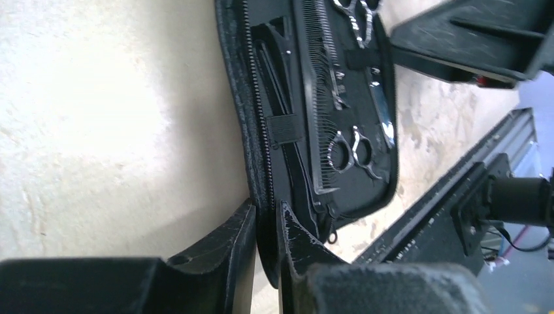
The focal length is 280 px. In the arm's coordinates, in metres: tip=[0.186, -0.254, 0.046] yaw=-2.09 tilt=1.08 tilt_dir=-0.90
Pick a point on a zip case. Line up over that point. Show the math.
Zip case: at (310, 72)
Going straight down, the gripper lands at: (235, 203)
Offset right in the picture ≈ 0.048 m
Offset up in the picture ≈ 0.093 m
Picture right, in the arm's axes = (cos(yaw), sin(yaw)) = (cos(-2.09), sin(-2.09)) = (-0.496, -0.868)
Picture up, in the arm's axes = (-sin(yaw), cos(yaw)) = (0.868, -0.496)
Move = offset right * picture right + offset up * picture up = 0.048 * (-0.496, -0.868) + 0.093 * (0.868, -0.496) = (0.057, -0.088) m
Target = tip + move = (0.186, -0.254) + (0.057, -0.088) = (0.243, -0.342) m
Distance to move = sqrt(0.057^2 + (-0.088)^2) = 0.105 m
Lined up before moving (within 0.02 m)? 0.105 >= 0.02, so no
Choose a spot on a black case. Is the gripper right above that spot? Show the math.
Black case: at (249, 17)
Going straight down, the gripper lands at: (235, 203)
Offset right in the picture ≈ -0.003 m
Offset up in the picture ≈ 0.116 m
Picture right, in the arm's axes = (cos(yaw), sin(yaw)) = (cos(-2.09), sin(-2.09)) = (-0.496, -0.868)
Picture up, in the arm's axes = (-sin(yaw), cos(yaw)) = (0.868, -0.496)
Move = offset right * picture right + offset up * picture up = -0.003 * (-0.496, -0.868) + 0.116 * (0.868, -0.496) = (0.102, -0.055) m
Target = tip + move = (0.186, -0.254) + (0.102, -0.055) = (0.288, -0.309) m
Distance to move = sqrt(0.102^2 + (-0.055)^2) = 0.116 m
Lined up (within 0.02 m)? 0.116 >= 0.02, so no
